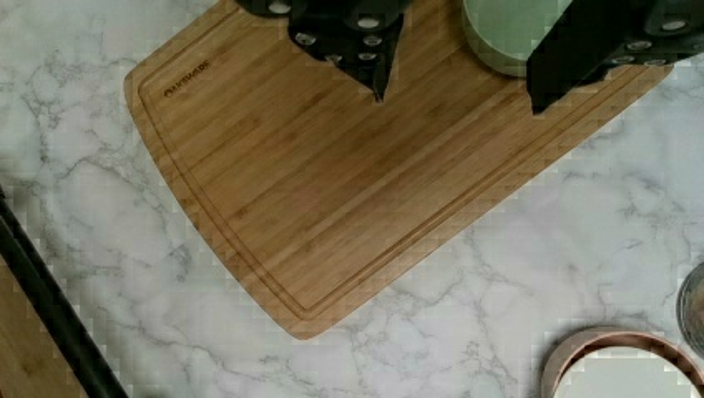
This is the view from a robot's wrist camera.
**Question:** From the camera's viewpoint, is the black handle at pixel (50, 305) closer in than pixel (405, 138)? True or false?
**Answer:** True

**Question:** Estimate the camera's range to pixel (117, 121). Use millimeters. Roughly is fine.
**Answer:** 481

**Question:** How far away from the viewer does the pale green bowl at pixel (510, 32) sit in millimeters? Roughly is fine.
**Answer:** 422

